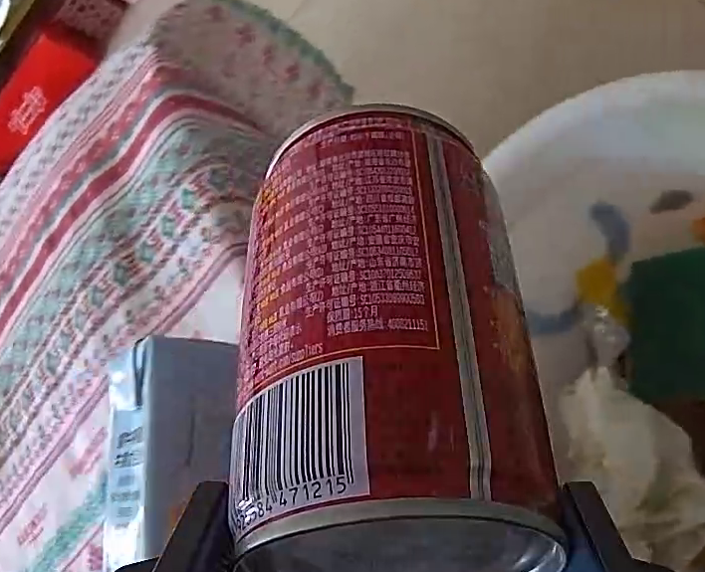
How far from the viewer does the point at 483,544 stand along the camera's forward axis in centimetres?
9.3

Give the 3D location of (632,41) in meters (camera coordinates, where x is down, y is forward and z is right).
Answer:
(-0.239, 0.570, 0.271)

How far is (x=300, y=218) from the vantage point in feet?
0.406

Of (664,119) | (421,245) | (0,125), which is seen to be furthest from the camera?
(0,125)

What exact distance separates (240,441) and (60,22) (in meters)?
1.211

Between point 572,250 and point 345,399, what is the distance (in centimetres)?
18.6

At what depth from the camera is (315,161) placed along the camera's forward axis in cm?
13.0

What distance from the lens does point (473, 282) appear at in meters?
0.112

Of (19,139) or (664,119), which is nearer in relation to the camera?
(664,119)

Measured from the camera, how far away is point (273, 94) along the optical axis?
44.0cm

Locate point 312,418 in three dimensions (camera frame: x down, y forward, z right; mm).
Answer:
(20, 98, -6)

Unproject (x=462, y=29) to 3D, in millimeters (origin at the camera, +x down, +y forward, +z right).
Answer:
(-289, 695, 122)

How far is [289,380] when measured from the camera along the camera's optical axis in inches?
4.10

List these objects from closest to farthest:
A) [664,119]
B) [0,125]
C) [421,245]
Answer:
[421,245]
[664,119]
[0,125]

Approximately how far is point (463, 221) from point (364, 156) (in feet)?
0.076

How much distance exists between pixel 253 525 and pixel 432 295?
0.046 meters

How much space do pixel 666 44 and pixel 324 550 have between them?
2.001 feet

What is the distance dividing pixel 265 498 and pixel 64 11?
1.217 m

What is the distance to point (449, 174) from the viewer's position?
0.413ft

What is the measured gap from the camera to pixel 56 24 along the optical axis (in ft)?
3.510

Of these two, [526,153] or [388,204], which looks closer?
[388,204]

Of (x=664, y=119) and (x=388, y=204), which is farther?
(x=664, y=119)

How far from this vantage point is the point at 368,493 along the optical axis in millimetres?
88
